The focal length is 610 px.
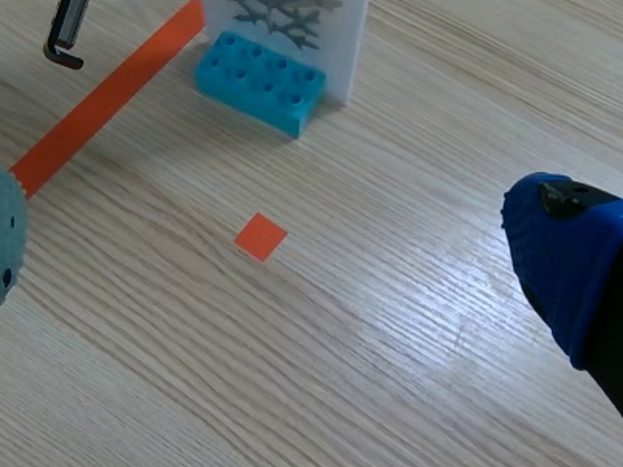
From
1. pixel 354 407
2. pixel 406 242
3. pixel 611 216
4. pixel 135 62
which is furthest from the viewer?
pixel 135 62

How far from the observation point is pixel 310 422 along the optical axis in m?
0.28

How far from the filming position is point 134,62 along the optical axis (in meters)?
0.34

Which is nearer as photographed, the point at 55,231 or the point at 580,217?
the point at 580,217

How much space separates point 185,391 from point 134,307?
4.6 cm

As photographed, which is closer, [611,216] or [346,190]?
[611,216]

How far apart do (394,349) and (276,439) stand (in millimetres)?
68

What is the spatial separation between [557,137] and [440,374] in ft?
0.53

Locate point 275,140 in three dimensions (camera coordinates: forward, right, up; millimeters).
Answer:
(332, -20, 51)

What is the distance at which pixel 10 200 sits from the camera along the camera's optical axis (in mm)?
106

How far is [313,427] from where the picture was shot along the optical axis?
0.28 metres

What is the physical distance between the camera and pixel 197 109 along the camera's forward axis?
1.097 feet

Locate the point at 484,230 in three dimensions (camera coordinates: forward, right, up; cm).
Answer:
(32.3, 9.2, 0.2)

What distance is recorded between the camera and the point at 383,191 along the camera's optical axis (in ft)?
1.07

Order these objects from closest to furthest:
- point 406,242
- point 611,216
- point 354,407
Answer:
point 611,216 → point 354,407 → point 406,242

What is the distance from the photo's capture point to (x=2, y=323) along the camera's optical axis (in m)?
0.28

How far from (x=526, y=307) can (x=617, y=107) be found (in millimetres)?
152

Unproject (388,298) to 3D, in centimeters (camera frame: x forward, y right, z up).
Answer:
(30.4, 3.8, -3.2)

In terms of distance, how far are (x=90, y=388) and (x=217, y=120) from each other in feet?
0.49

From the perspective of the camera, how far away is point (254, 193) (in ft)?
1.05

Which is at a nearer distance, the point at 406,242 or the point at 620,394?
the point at 620,394

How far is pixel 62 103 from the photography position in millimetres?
327

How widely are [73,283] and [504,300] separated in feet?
0.69
